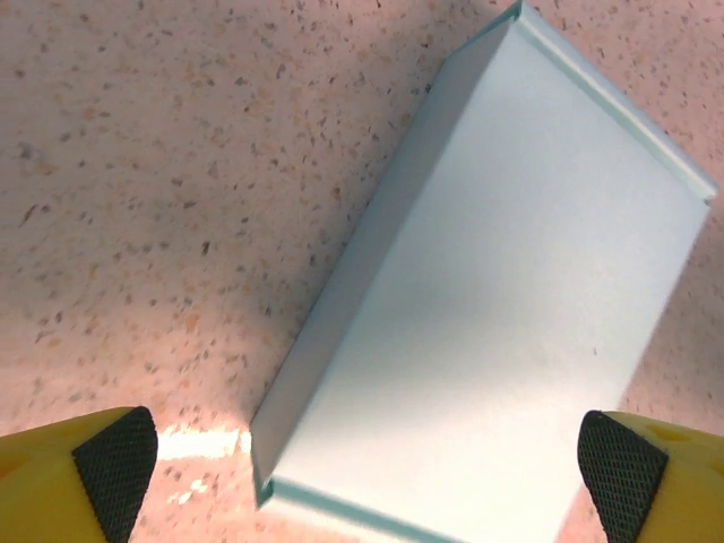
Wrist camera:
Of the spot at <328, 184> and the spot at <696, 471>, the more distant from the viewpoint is the spot at <328, 184>.
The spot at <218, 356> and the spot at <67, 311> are 5 cm apart.
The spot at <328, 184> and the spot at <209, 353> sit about 7 cm from each other.
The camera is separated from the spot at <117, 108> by 13 cm.
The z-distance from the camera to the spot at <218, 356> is 14 cm.
